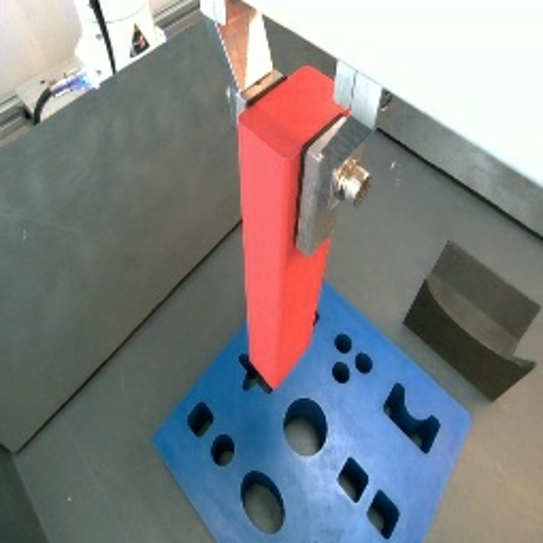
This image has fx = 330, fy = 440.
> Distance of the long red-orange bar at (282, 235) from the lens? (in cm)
13.9 cm
